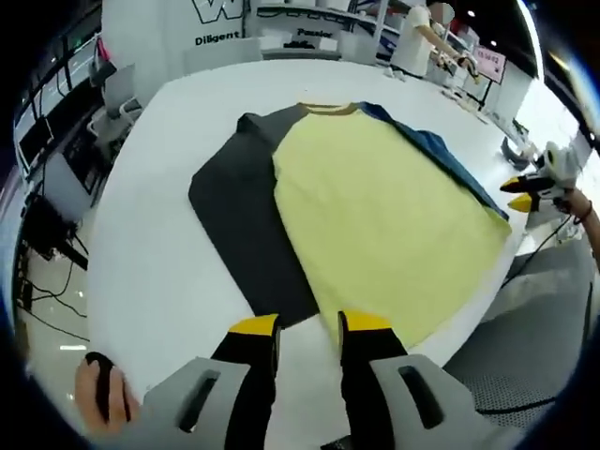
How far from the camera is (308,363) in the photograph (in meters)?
0.136

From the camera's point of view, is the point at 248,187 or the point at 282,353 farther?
the point at 248,187

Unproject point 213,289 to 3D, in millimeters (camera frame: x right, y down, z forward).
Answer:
(-84, 59, 163)

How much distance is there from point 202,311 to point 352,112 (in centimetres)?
43.4

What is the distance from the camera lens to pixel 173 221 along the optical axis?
19.7cm

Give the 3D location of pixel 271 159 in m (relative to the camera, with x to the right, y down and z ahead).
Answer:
(-0.044, -0.087, 0.253)

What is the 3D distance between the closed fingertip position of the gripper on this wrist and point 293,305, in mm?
42

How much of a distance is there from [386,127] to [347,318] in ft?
1.299

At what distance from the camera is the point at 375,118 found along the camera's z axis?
0.371m

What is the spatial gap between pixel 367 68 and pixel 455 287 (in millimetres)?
1174

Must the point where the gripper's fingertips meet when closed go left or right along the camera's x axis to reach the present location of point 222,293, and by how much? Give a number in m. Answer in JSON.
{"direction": "left", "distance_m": 0.072}

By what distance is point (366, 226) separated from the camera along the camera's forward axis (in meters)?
0.210

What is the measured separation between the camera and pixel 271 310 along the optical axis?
0.157 meters

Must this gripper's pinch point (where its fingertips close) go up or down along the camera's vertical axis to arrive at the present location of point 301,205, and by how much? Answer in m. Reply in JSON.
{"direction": "up", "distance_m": 0.071}

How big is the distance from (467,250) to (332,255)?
0.197 m

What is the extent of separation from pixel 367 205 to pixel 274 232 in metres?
0.112

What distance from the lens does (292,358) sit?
0.137 m

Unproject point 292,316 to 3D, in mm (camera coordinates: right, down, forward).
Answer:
(-11, 77, 155)

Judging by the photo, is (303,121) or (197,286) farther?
(303,121)

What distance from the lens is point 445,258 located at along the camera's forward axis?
195 mm

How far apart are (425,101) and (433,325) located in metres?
0.844

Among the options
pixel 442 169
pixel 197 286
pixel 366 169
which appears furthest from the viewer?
pixel 442 169

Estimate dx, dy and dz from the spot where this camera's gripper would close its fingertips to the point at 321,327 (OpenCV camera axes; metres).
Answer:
(0.017, 0.038, 0.030)

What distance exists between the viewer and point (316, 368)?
133 millimetres

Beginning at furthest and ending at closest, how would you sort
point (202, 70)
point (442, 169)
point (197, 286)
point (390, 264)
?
point (202, 70)
point (442, 169)
point (390, 264)
point (197, 286)

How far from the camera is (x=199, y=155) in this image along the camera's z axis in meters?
0.264

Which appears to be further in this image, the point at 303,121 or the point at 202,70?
the point at 202,70
